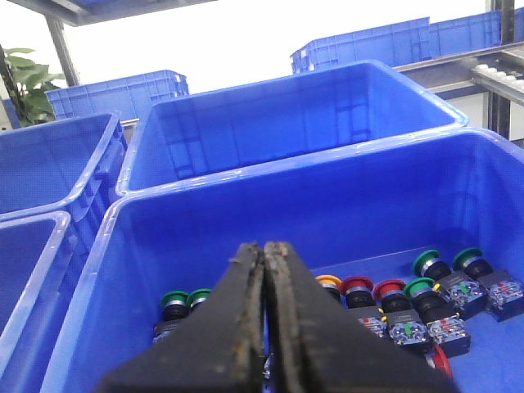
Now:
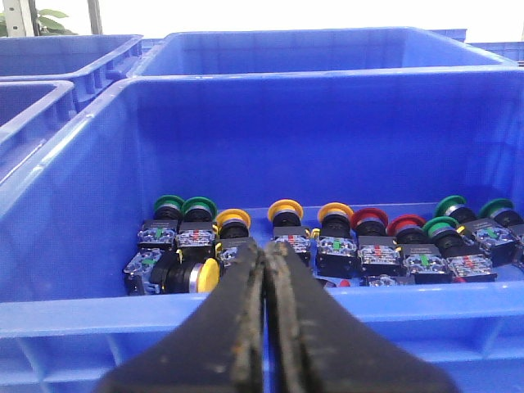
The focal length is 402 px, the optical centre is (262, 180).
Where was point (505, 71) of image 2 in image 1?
[456, 135]
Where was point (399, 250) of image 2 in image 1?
[384, 319]
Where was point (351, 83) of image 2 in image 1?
[320, 168]
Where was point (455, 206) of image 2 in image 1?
[431, 261]
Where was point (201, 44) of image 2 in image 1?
[177, 110]
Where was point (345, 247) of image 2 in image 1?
hidden
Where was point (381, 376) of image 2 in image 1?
on the gripper
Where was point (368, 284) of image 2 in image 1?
hidden
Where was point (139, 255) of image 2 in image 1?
hidden
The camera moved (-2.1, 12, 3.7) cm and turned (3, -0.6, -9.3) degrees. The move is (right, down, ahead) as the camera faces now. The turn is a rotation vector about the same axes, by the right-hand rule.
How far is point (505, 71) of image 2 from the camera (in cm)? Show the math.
Same point in image 1: (456, 135)
Lens distortion: small
Corrected for the turn = (456, 135) rotated by (-3, 0.6, 9.3) degrees = (464, 188)
Shift in y = 188 - 71 = 117 px
Pixels from centre = 188 - 180 = 8 px
Depth = (focal length * move down - pixels from centre * move ahead) / shift = (402 * 12 - 8 * 3.7) / 117 = (4824 - 29.6) / 117 = 4794.4 / 117 = 41.0 cm
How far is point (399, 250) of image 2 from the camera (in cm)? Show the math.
Same point in image 1: (384, 319)
Lens distortion: small
Corrected for the turn = (384, 319) rotated by (-3, 0.6, 9.3) degrees = (365, 362)
Shift in y = 362 - 250 = 112 px
Pixels from centre = 362 - 180 = 182 px
Depth = (focal length * move down - pixels from centre * move ahead) / shift = (402 * 12 - 182 * 3.7) / 112 = (4824 - 673.4) / 112 = 4150.6 / 112 = 37.1 cm
